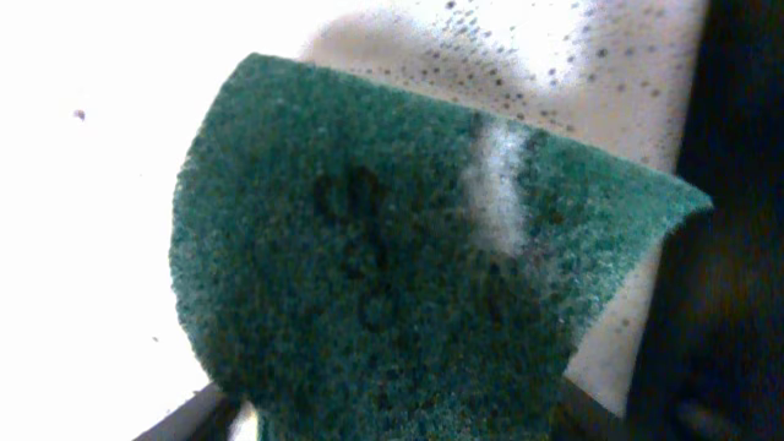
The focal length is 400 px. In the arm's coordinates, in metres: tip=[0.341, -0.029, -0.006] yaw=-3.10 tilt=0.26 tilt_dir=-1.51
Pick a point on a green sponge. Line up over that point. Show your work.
Green sponge: at (404, 282)
Spot straight below the gripper: (388, 356)
Offset right in the image ≈ 0.003 m
Offset up in the image ≈ 0.029 m
Image right, in the arm's axes = (cos(yaw), sin(yaw)) = (cos(-3.10), sin(-3.10)) = (-0.999, -0.042)
Image up, in the arm's axes = (-sin(yaw), cos(yaw)) = (0.042, -0.999)
Move = offset right × image right + offset up × image up = 0.003 × (-0.999, -0.042) + 0.029 × (0.042, -0.999) = (-0.002, -0.029) m
Target = tip + move = (0.341, -0.029) + (-0.002, -0.029) = (0.339, -0.058) m
Distance to move = √((-0.002)² + (-0.029)²) = 0.029 m
Already lined up (within 0.02 m)? 0.029 ≥ 0.02, so no
